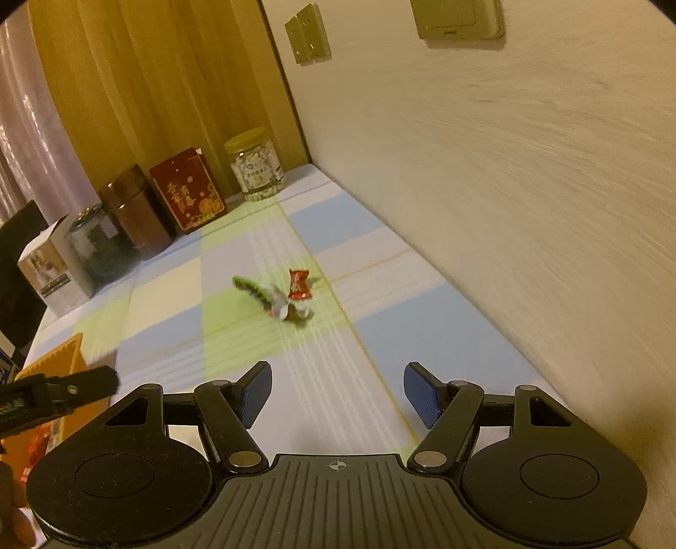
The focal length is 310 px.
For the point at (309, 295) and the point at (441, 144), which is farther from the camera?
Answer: point at (309, 295)
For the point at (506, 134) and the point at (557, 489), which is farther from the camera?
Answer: point at (506, 134)
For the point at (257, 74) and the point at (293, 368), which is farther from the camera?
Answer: point at (257, 74)
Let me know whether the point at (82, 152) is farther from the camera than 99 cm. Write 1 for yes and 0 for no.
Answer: 0
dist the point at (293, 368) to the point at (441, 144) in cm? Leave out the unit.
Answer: 25.4
